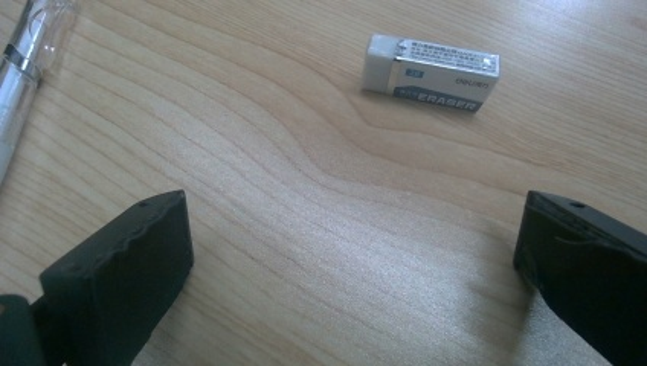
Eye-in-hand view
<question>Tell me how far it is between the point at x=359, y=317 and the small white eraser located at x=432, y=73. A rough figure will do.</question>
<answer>80 mm</answer>
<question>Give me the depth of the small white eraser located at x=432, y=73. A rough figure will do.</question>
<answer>109 mm</answer>
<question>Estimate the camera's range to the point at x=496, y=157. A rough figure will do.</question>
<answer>112 mm</answer>
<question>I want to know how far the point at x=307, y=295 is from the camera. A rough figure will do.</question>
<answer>92 mm</answer>
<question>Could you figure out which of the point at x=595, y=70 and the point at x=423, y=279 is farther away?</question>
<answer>the point at x=595, y=70</answer>
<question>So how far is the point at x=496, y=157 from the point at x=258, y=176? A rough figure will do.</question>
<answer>80 mm</answer>
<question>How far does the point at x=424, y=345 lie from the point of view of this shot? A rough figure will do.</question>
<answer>87 mm</answer>
